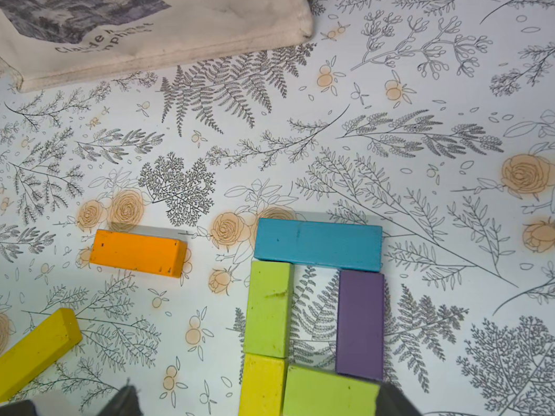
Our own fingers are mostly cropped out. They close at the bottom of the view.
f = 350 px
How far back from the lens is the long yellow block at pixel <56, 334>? 29.7 cm
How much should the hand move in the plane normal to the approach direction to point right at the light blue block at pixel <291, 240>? Right by 2.7 cm / down by 5.0 cm
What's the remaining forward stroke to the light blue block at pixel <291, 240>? 15.6 cm
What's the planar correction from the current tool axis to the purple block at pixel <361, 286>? Right by 7.0 cm / down by 6.2 cm
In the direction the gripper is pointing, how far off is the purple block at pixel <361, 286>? 12.3 cm
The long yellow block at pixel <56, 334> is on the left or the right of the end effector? Left
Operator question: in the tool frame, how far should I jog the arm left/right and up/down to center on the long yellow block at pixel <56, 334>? Left by 16.6 cm / down by 13.8 cm
